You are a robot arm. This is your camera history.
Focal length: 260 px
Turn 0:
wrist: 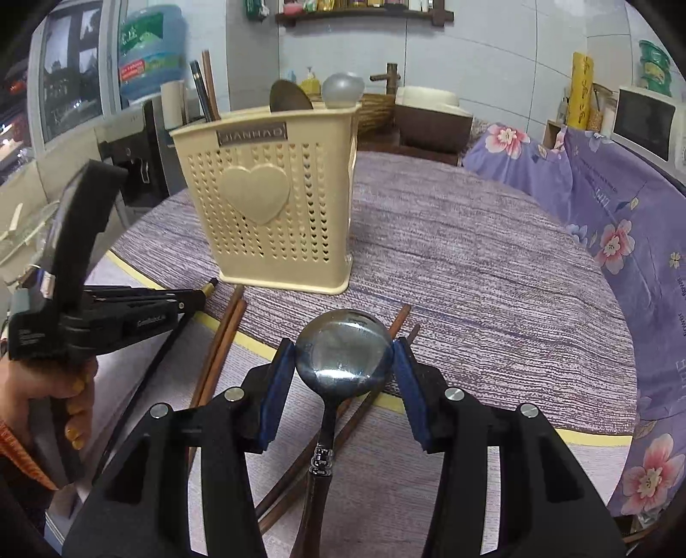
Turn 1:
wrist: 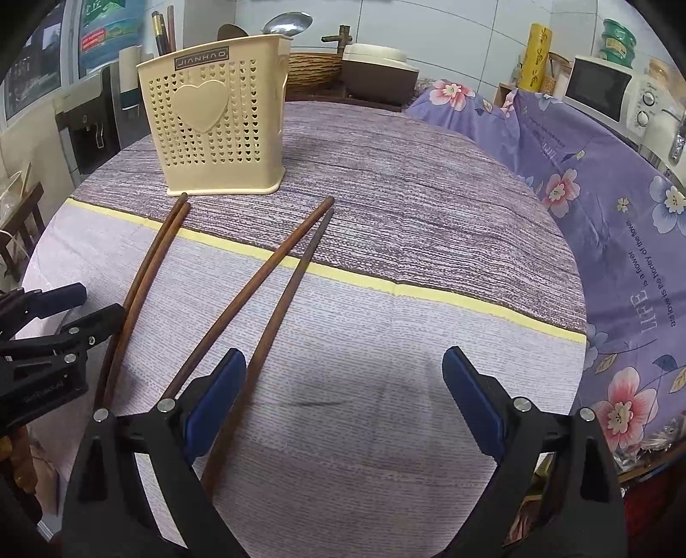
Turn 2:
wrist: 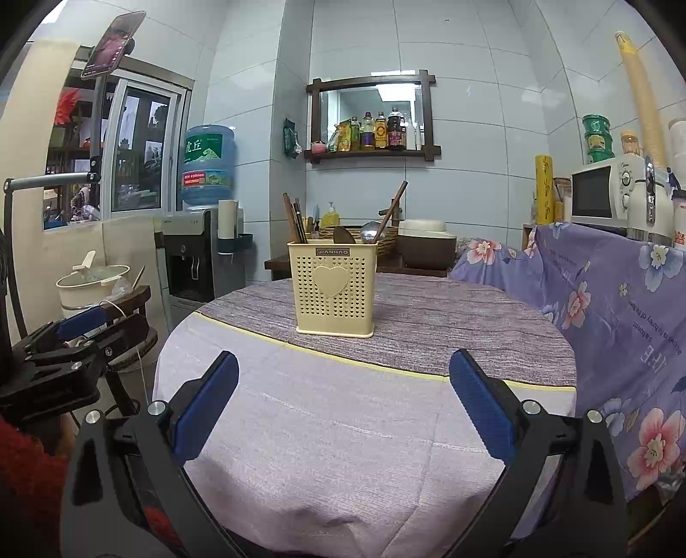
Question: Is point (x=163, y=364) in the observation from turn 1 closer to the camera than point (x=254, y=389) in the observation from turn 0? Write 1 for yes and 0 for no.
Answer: 0

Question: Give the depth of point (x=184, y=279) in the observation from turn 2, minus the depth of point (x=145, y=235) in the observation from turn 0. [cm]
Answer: 77.5

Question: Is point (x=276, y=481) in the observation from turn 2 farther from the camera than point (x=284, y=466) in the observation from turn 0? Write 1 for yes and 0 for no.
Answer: 1

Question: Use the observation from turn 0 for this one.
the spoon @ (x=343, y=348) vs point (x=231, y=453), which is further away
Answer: spoon @ (x=343, y=348)

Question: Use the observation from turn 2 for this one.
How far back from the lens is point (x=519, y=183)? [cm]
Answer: 117.3

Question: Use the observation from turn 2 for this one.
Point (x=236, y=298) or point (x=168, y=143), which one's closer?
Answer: point (x=236, y=298)

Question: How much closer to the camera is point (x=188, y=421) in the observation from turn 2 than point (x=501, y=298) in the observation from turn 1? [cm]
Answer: 11.7

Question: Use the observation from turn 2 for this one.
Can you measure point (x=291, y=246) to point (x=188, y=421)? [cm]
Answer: 36.4

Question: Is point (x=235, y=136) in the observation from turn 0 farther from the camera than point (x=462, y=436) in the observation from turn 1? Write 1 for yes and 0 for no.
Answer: 1

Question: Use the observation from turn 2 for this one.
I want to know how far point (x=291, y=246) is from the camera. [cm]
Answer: 41.2

